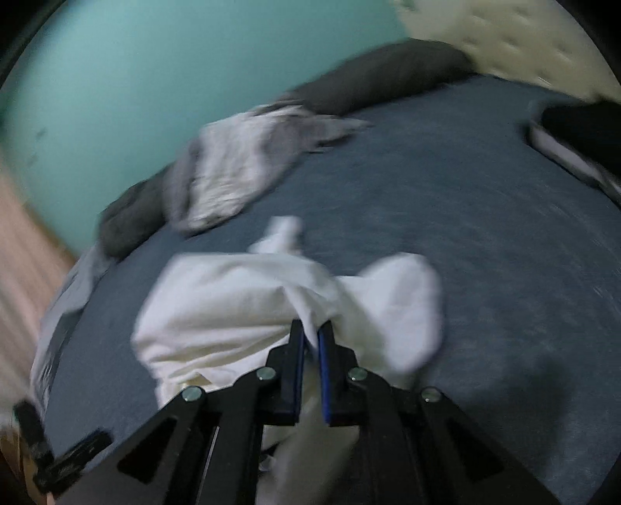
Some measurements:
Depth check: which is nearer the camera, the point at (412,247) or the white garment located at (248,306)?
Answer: the white garment located at (248,306)
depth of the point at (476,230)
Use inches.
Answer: 7.5 in
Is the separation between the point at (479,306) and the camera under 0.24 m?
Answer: yes
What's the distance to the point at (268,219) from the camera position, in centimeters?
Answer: 40.5 cm
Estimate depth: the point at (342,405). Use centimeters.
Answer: 6.8 cm
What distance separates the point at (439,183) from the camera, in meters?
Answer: 0.261 m
